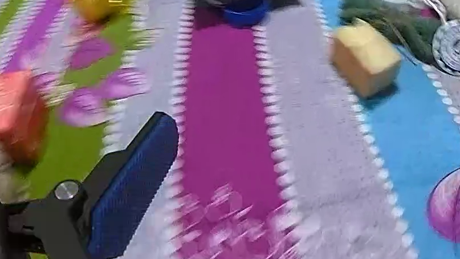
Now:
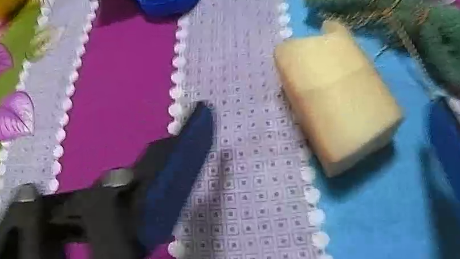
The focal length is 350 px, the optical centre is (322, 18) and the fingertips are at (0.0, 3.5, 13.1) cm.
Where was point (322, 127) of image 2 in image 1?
[361, 61]
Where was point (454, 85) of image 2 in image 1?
[426, 57]
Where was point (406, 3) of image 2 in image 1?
[397, 15]
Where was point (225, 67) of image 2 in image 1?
[294, 49]
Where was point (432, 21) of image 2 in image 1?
[412, 23]
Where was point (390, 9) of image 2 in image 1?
[389, 18]
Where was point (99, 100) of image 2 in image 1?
[208, 70]
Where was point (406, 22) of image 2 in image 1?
[398, 24]
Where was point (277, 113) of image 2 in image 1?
[331, 71]
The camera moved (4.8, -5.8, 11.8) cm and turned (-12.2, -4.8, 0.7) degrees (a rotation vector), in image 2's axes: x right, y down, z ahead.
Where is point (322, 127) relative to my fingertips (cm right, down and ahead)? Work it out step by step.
Match in image 1: (361, 61)
Lens distortion: small
With the camera's turn undone = (361, 61) rotated by (12.2, 4.8, -0.7) degrees = (391, -14)
Parallax in y = -14 - 127 = -141 px
Pixels from centre = -14 - 18 = -32 px
Depth = (focal length × move down - pixels from centre × move ahead) / parallax = (350 × (-5.8) - (-32) × 11.8) / (-141) = (-2030 - (-377.6)) / (-141) = -1652.4 / (-141) = 11.7 cm
Right of the camera ≈ 0.0 cm
Down from the camera ≈ 3.8 cm
Offset = (right, down, depth) - fingertips = (0.0, 3.8, 11.7) - (0.0, 3.5, 13.1) = (0.0, 0.3, -1.4) cm
Between the fingers? yes
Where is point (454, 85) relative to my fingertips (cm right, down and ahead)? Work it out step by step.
Match in image 1: (426, 57)
Lens distortion: significant, but it mostly cancels in the depth
With the camera's turn undone = (426, 57) rotated by (12.2, 4.8, -0.7) degrees = (459, -19)
Parallax in y = -19 - 85 = -104 px
Pixels from centre = -19 - 18 = -37 px
Depth = (focal length × move down - pixels from centre × move ahead) / parallax = (350 × (-5.8) - (-37) × 11.8) / (-104) = (-2030 - (-436.6)) / (-104) = -1593.4 / (-104) = 15.3 cm
Right of the camera ≈ 6.1 cm
Down from the camera ≈ 3.1 cm
Offset = (right, down, depth) - fingertips = (6.1, 3.1, 15.3) - (0.0, 3.5, 13.1) = (6.1, -0.4, 2.2) cm
Between the fingers? no
